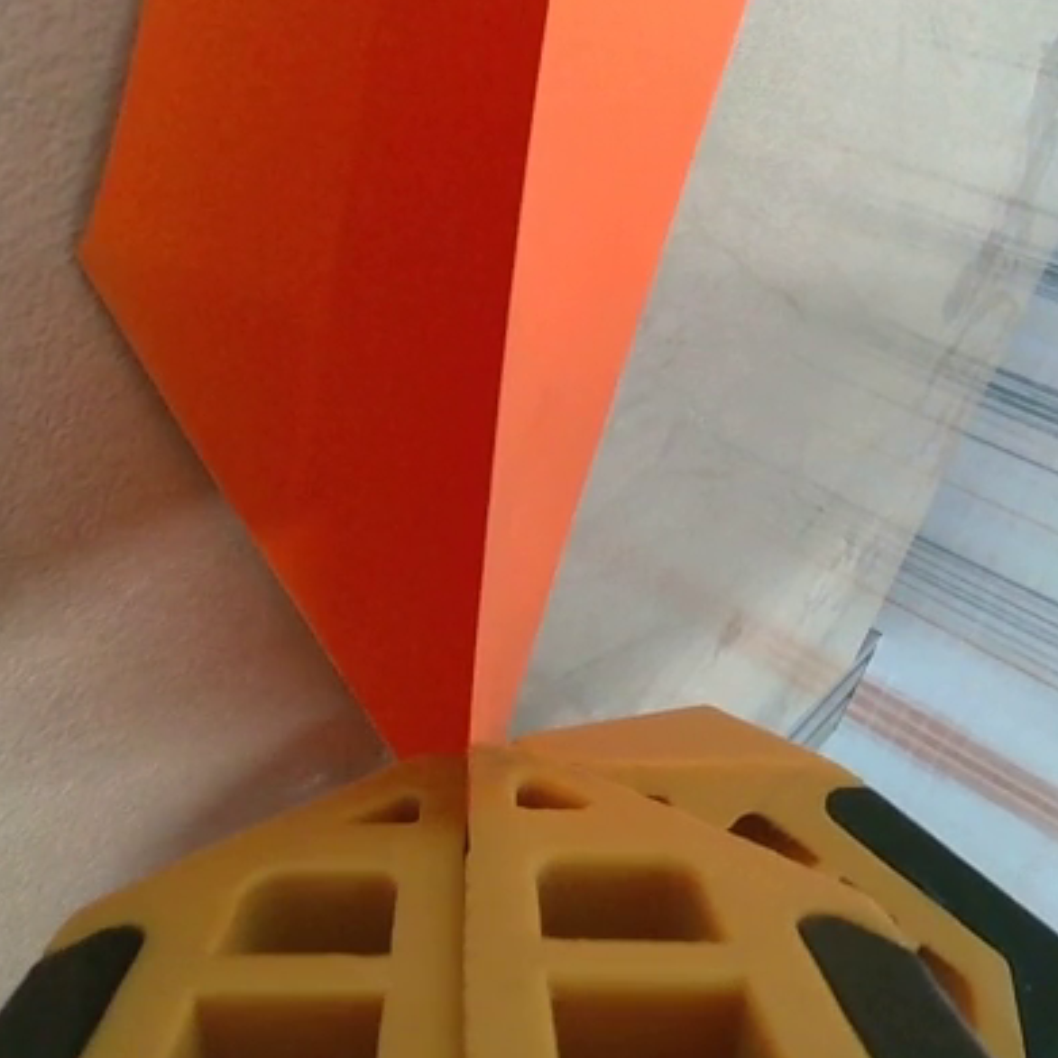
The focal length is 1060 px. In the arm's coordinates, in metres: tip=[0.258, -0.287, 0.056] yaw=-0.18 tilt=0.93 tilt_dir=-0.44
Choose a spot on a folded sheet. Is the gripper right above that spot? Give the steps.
Folded sheet: at (358, 255)
Going straight down, the gripper lands at: (162, 583)
Error right in the picture ≈ 0.008 m
Error up in the picture ≈ 0.045 m
Picture right, in the arm's axes = (cos(yaw), sin(yaw)) = (cos(-0.18), sin(-0.18)) = (0.984, -0.179)
Picture up, in the arm's axes = (-sin(yaw), cos(yaw)) = (0.179, 0.984)
Move = error right · picture right + error up · picture up = 0.008 · (0.984, -0.179) + 0.045 · (0.179, 0.984) = (0.016, 0.043) m
Goal = tip + move = (0.258, -0.287) + (0.016, 0.043) = (0.274, -0.244) m
Length of the move = √(0.016² + 0.043²) = 0.046 m
Lined up (within 0.02 m)? 0.046 ≥ 0.02, so no
